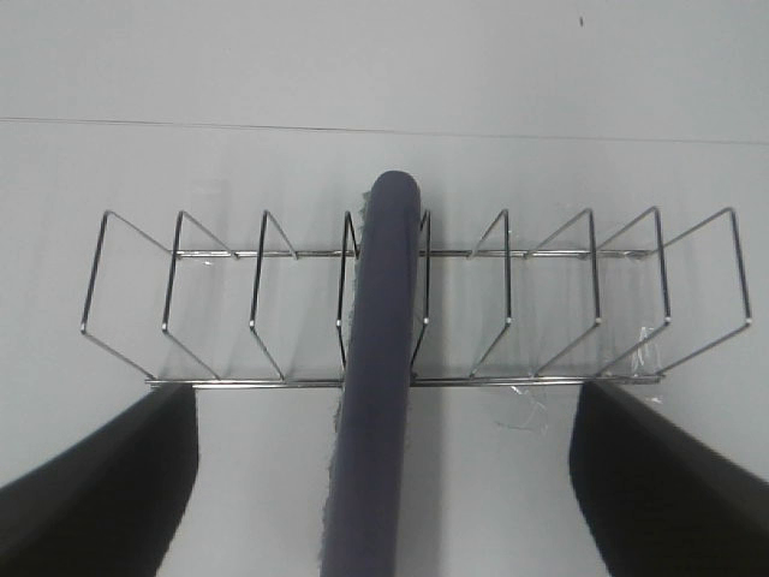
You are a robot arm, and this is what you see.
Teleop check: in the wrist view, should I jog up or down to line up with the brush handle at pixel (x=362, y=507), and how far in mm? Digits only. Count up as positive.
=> -91
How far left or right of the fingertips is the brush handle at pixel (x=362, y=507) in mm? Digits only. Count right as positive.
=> -7
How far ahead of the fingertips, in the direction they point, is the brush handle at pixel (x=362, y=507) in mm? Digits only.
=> 76
